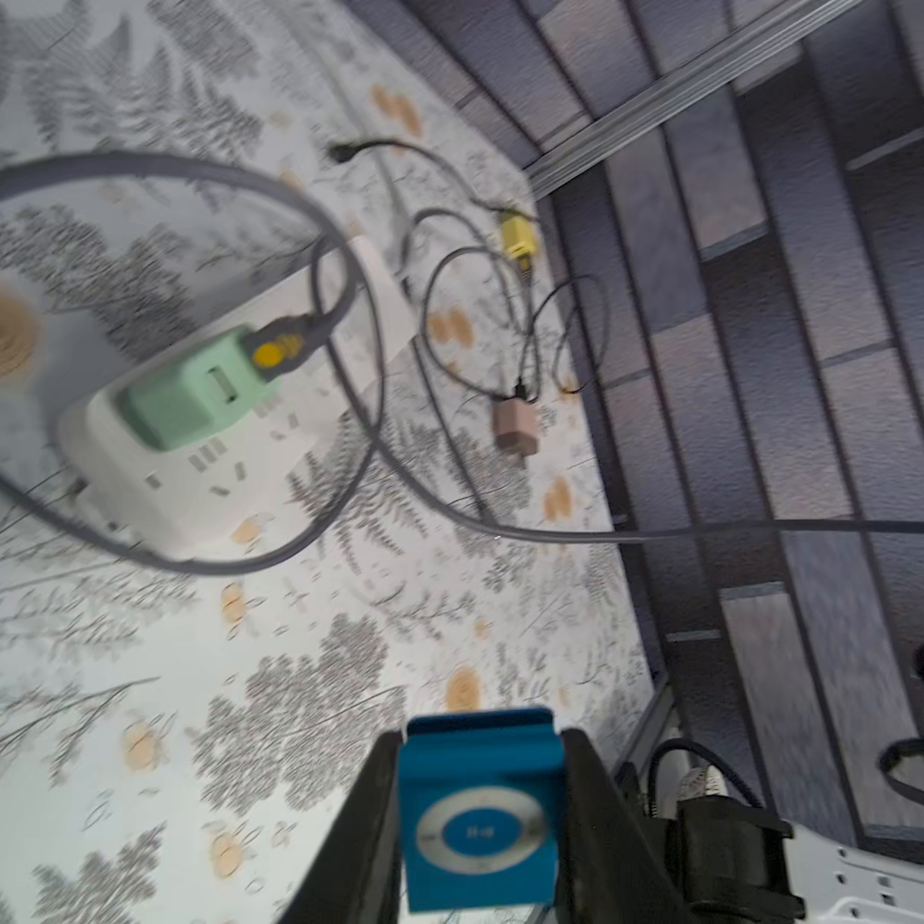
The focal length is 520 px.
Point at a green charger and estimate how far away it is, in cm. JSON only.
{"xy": [207, 390], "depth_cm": 17.9}
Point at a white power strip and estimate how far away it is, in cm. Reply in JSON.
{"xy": [182, 495], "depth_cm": 21.0}
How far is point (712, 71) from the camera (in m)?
0.677
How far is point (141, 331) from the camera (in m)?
0.241
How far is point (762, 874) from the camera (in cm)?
38.5
